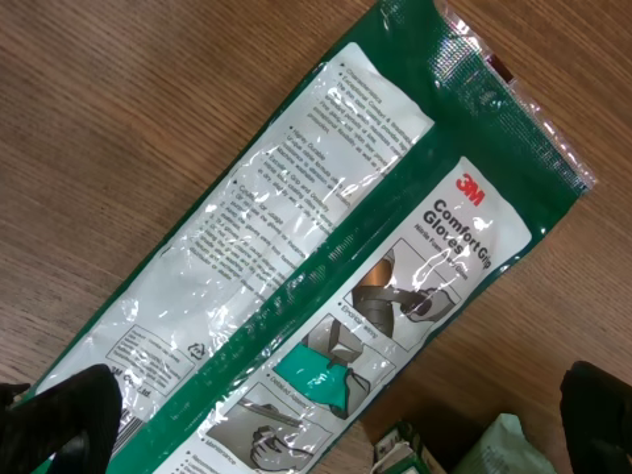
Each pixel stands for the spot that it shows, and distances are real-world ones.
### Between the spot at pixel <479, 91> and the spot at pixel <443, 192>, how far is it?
5.2 centimeters.

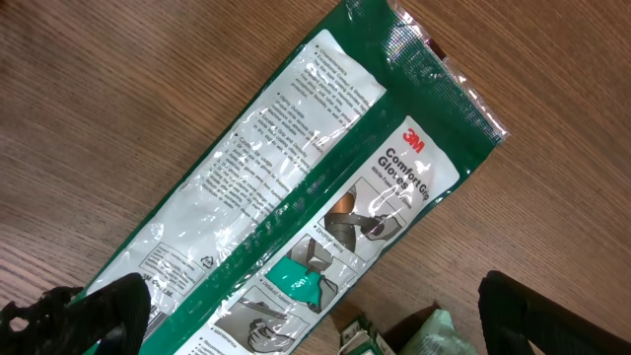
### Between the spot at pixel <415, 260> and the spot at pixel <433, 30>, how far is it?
15.8 centimeters.

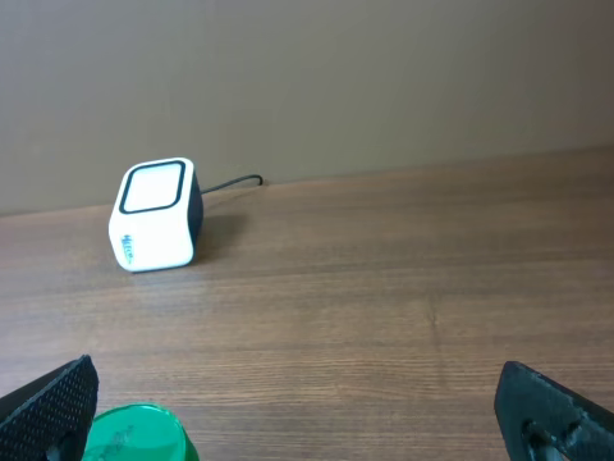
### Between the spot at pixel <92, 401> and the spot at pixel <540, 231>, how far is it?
44.0 centimeters.

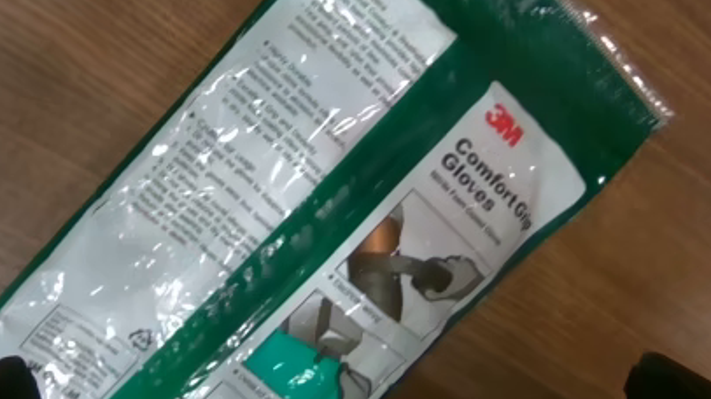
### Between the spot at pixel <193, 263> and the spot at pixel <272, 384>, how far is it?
5.2 centimeters.

